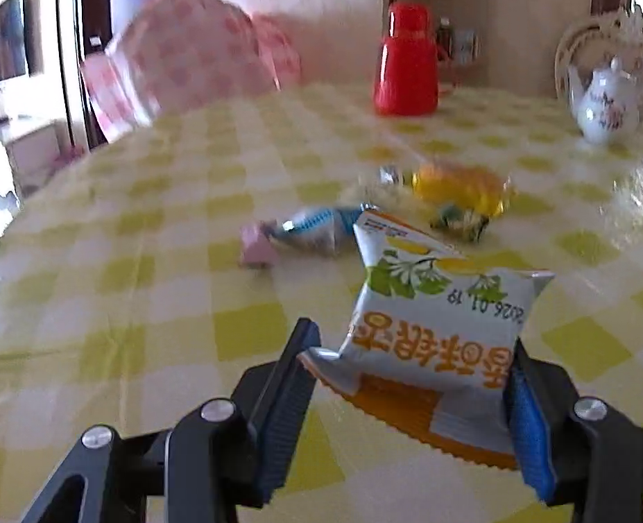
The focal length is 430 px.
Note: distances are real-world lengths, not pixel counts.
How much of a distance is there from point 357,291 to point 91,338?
22.5 centimetres

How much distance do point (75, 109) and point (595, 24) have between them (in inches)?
117.20

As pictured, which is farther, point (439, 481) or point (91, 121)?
point (91, 121)

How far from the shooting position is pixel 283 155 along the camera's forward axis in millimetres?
639

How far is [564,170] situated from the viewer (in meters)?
0.555

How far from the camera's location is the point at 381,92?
82.8 centimetres

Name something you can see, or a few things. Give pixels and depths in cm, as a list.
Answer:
- white flowered teapot (613, 107): 60.9 cm
- pink checked cover (186, 59): 121.8 cm
- yellow checked table (131, 253): 41.6 cm
- red flask (408, 73): 77.8 cm

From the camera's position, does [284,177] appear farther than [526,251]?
Yes

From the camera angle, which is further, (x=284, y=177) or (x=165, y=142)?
(x=165, y=142)

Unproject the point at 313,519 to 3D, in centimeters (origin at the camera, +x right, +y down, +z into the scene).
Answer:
(-1.0, 13.1, 19.1)

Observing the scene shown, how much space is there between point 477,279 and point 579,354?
0.753 feet

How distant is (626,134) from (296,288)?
0.691 metres

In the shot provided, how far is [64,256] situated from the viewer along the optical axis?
1.369ft

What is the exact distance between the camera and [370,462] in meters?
0.217

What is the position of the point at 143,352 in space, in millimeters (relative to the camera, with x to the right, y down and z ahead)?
(-135, 69, 297)

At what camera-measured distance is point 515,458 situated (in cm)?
8.1

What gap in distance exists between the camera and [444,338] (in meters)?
0.093

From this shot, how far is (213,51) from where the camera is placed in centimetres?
125.9
